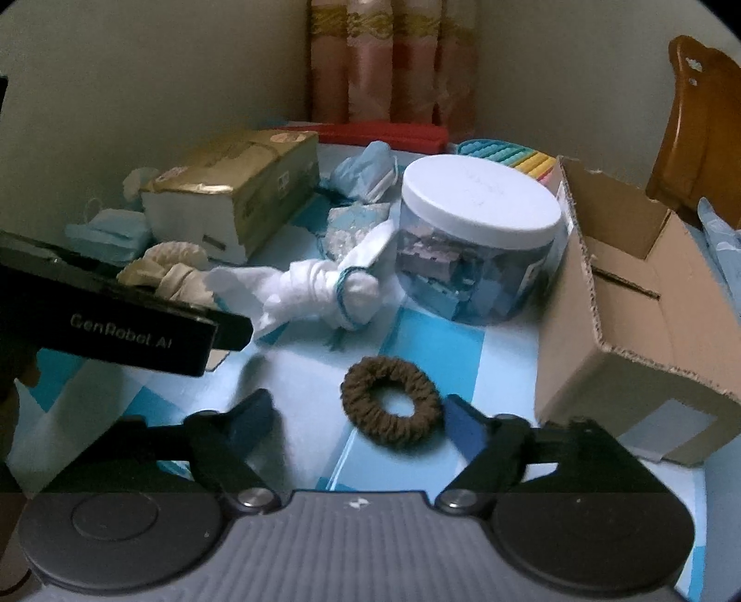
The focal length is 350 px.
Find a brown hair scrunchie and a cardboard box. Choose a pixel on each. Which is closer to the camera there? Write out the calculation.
Brown hair scrunchie: at (389, 429), depth: about 14.1 cm
Cardboard box: at (642, 341), depth: about 19.0 cm
Comparison: 14.1 < 19.0
Closer to the camera: brown hair scrunchie
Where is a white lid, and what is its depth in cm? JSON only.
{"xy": [482, 201], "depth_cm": 16.7}
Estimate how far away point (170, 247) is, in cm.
18.6
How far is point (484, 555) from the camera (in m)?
0.044
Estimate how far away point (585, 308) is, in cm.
12.4
